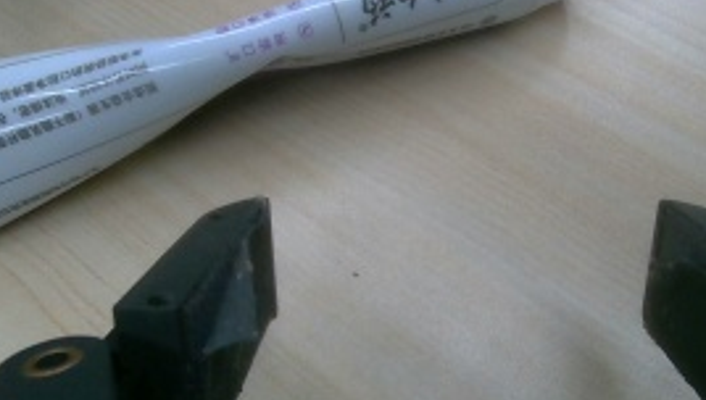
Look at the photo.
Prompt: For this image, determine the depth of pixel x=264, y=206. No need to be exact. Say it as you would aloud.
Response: four inches

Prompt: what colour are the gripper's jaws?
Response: they're black.

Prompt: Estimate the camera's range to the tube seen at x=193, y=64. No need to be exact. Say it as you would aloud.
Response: five inches

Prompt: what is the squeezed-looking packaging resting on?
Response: a wood-grain surface

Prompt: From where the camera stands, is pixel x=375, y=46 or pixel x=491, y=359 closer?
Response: pixel x=491, y=359

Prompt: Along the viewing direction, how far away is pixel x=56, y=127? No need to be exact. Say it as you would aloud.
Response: five inches

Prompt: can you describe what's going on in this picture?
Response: a pair of open gripper jaws is over a light wood-look surface. behind them lies a white tube, squeezed in the middle, with printed chinese text on it. there's nothing between the jaws except a tiny dark speck on the surface.

